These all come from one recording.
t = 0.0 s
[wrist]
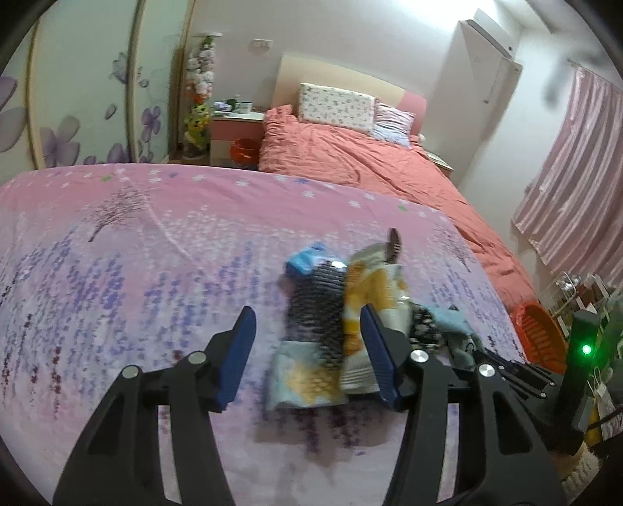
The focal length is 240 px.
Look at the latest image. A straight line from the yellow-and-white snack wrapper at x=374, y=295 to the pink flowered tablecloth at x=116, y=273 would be 26 cm long.
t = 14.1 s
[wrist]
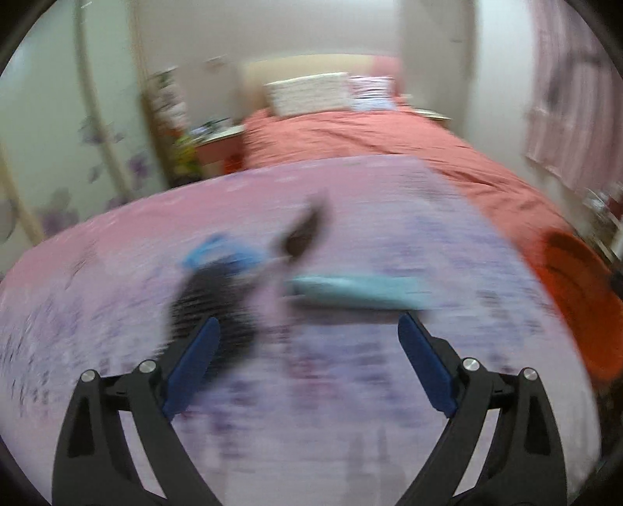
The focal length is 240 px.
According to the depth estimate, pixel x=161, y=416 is 5 cm from the camera.
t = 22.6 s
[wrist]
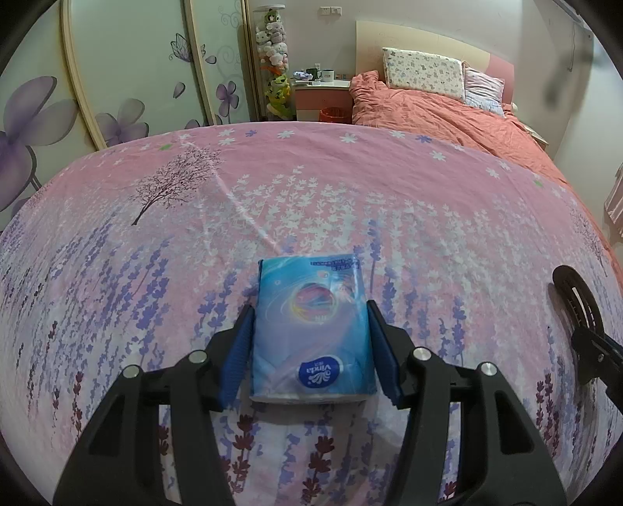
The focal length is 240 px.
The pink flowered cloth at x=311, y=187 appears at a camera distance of 20 cm.
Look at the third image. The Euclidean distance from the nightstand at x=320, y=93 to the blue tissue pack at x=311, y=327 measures 188 cm.
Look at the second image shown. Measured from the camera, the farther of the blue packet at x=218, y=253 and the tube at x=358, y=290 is the blue packet.
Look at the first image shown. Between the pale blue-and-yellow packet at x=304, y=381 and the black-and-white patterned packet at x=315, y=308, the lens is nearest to the pale blue-and-yellow packet.
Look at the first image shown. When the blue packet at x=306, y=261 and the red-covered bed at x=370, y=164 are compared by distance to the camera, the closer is the blue packet.
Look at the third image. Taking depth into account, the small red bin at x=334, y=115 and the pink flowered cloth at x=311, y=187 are 174 cm apart.
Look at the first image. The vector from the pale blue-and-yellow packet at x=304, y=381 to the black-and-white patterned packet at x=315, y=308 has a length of 7 cm.
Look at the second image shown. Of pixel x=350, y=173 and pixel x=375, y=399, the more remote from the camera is pixel x=350, y=173.
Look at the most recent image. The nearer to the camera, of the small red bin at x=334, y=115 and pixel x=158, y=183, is pixel x=158, y=183.
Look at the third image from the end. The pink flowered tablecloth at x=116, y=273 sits 19 cm from the camera.
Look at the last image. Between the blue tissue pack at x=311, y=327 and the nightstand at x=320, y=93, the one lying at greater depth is the nightstand.
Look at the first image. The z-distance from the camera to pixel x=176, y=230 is 26 cm.
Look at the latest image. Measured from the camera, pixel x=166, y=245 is 16 cm away.
